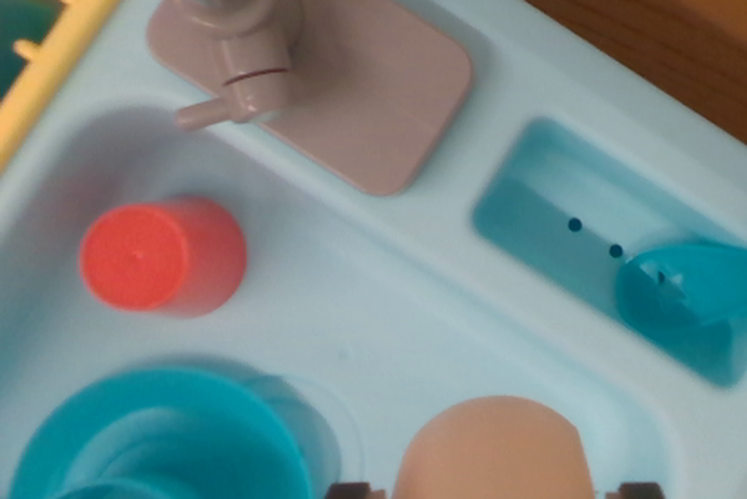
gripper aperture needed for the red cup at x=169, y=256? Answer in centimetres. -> 3.2 centimetres
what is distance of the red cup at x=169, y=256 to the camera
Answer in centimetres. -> 32.3 centimetres
